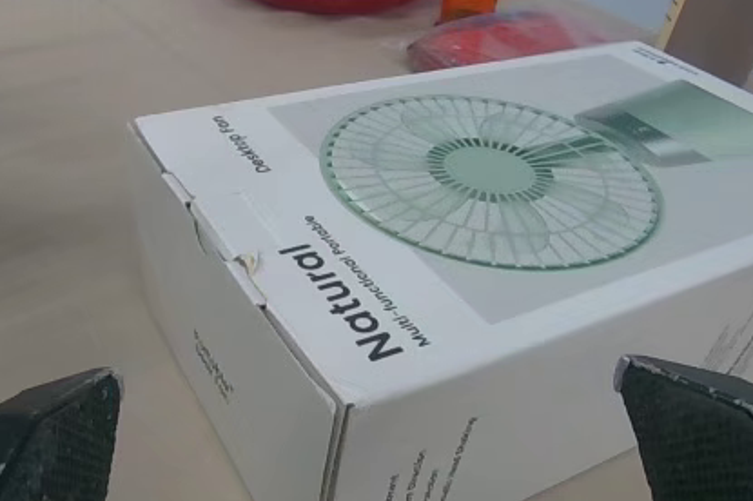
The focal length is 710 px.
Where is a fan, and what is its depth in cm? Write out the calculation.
Pixel: (487, 182)
Endpoints: (321, 151), (660, 214)
Size in pixels = √((660 − 321)² + (214 − 151)²) = 345 px
Real size ≈ 10.6 cm
Depth = focal length × real size / size in pixels = 710 × 10.6 / 345 = 21.8 cm
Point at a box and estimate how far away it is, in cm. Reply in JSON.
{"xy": [407, 273], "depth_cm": 18.3}
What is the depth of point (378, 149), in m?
0.23
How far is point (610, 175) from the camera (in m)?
0.23
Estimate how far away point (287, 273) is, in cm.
18.1
